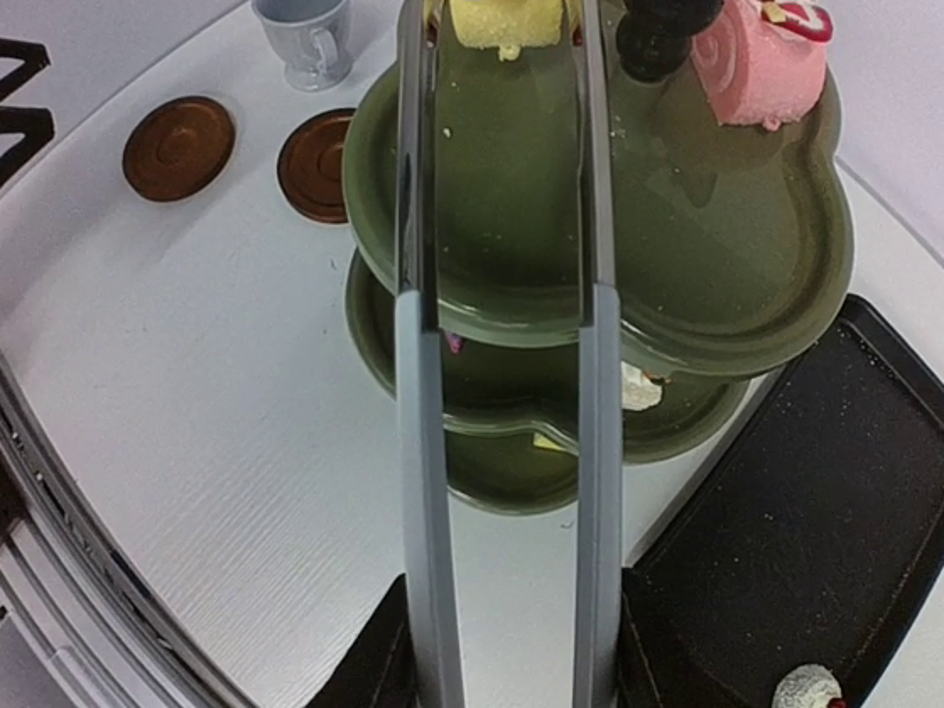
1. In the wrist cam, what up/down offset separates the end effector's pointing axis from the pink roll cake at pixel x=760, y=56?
To bring the jaws onto the pink roll cake at pixel x=760, y=56 vertically in the wrist view, the gripper should travel 8.6 centimeters up.
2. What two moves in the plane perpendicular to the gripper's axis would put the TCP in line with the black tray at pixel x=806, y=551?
Aligning the claw with the black tray at pixel x=806, y=551 in the gripper's frame takes 22.8 centimeters right and 26.2 centimeters down.
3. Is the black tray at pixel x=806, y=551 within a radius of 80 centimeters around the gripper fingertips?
Yes.
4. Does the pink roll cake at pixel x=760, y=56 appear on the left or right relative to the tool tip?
With the gripper as reference, the pink roll cake at pixel x=760, y=56 sits to the right.
